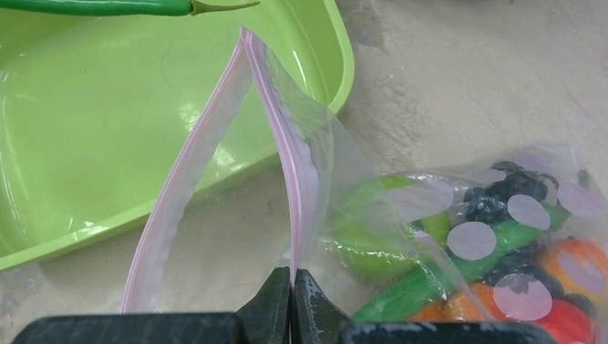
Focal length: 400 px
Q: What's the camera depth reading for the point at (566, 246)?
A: 22.8 cm.
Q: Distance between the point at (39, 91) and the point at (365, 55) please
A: 33.0 cm.
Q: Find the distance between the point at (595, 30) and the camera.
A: 36.8 cm.
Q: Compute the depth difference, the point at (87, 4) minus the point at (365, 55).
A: -14.3 cm.
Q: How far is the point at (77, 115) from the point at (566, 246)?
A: 41.8 cm.
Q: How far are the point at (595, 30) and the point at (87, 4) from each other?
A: 42.4 cm.
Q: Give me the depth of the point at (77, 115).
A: 38.4 cm.
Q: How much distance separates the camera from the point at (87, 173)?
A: 36.2 cm.
